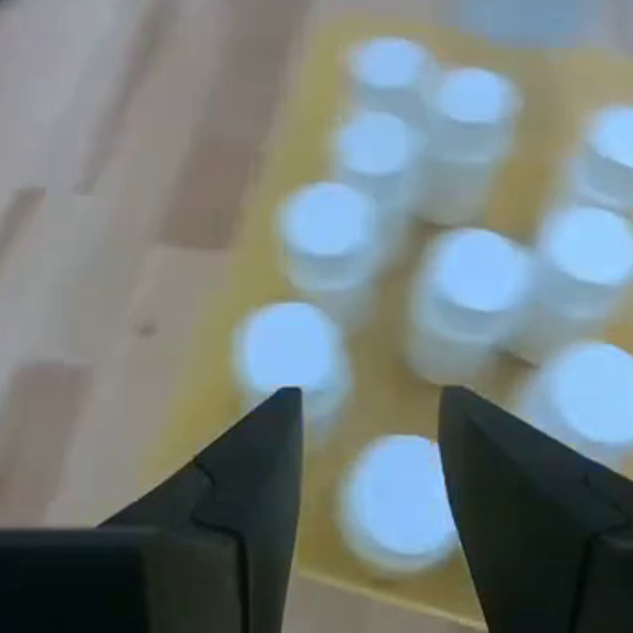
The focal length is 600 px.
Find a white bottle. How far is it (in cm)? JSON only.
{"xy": [396, 522], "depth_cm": 17.5}
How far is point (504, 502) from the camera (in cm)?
7.7
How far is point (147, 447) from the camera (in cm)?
26.0
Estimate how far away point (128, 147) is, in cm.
34.5
